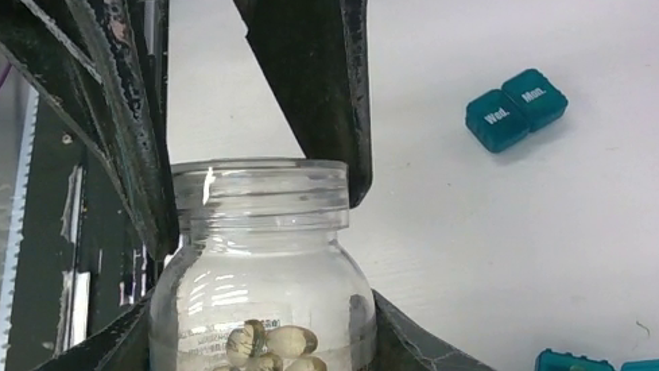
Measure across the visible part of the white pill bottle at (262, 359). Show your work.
Physical size ≈ 4.5 cm
Edges: (151, 360), (372, 359)
Apparent size = √((372 − 151)² + (360 − 359)²) = 221 px
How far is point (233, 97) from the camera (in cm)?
44.5
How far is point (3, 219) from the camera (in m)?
0.448
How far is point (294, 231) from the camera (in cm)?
10.0
